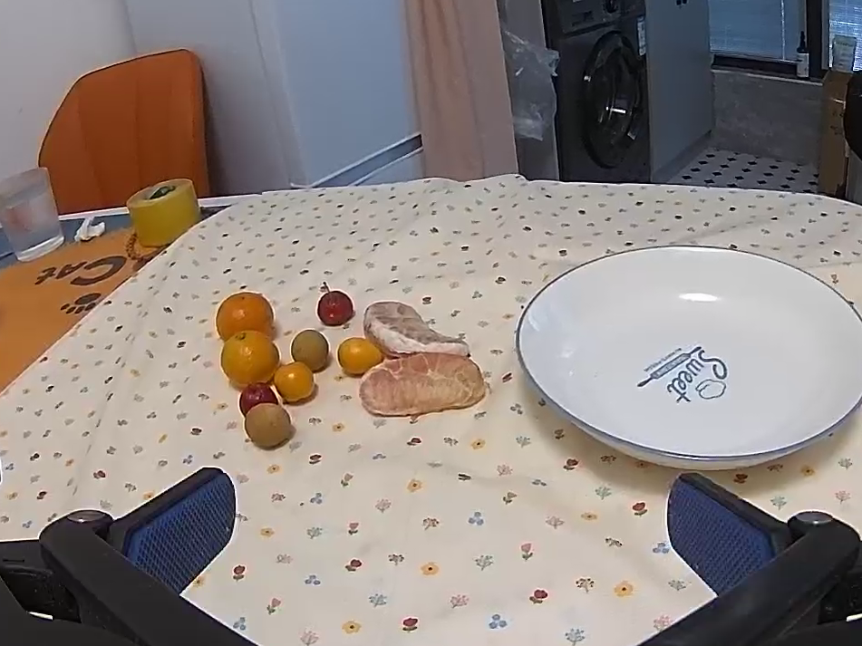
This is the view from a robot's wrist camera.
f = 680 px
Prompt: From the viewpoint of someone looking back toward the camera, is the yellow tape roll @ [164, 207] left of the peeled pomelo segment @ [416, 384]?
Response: no

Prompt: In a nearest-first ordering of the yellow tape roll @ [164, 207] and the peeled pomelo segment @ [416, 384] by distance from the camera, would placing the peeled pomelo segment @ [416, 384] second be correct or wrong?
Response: wrong

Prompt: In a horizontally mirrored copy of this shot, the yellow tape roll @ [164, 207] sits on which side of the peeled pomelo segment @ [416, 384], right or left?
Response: right

